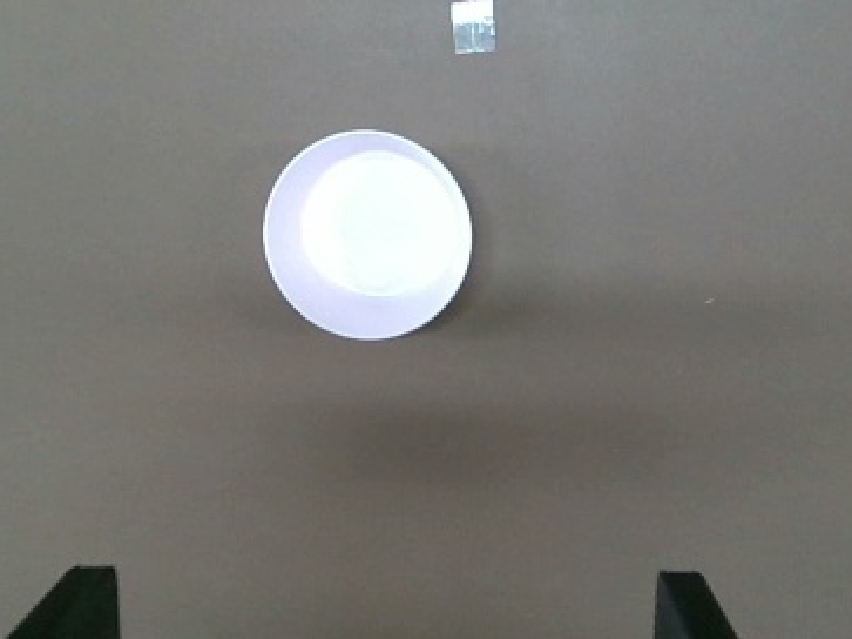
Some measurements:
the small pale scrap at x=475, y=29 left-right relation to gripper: right
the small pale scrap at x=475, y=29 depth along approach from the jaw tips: 0.386 meters
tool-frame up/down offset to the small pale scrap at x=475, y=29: 0.156 meters up
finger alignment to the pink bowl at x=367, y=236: 0.040 meters to the left, 0.033 meters up
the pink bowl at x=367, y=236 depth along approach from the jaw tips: 0.398 meters
